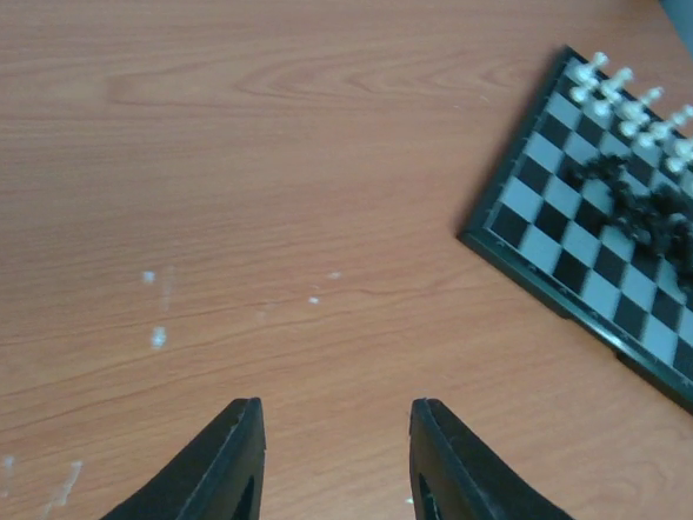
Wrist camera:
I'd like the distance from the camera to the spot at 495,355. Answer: Depth: 345 mm.
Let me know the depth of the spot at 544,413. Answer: Approximately 341 mm.
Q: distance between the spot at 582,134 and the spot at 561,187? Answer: I'd say 76 mm.
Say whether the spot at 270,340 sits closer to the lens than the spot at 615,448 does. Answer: yes
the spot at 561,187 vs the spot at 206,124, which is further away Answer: The farther one is the spot at 561,187.
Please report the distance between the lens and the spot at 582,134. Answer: 444 mm or so.
